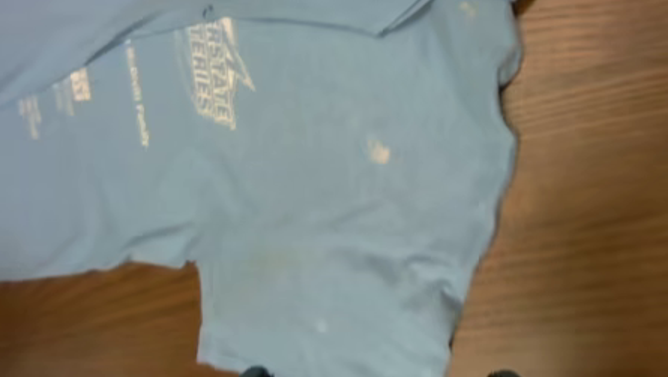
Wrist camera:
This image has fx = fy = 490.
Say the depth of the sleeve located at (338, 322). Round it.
37 cm.
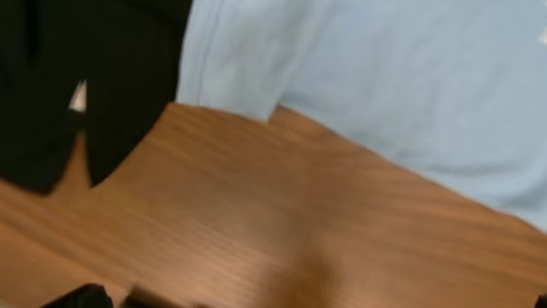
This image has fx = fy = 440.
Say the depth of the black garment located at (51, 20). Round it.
33 cm.
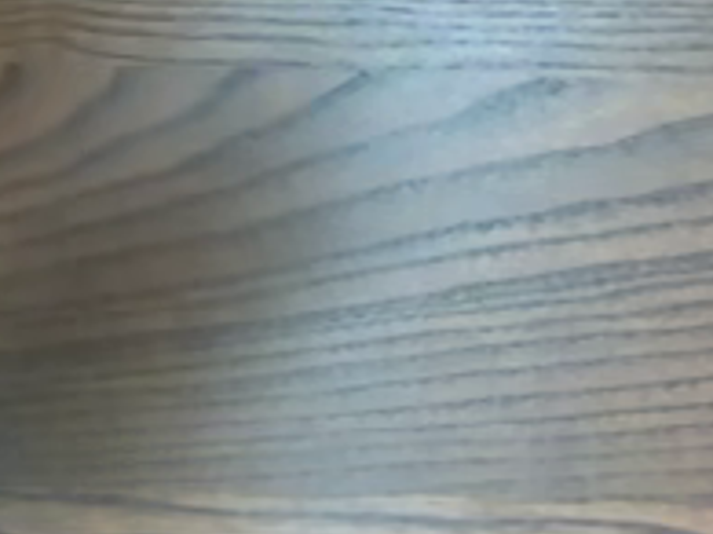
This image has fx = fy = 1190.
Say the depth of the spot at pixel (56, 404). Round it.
33 cm.
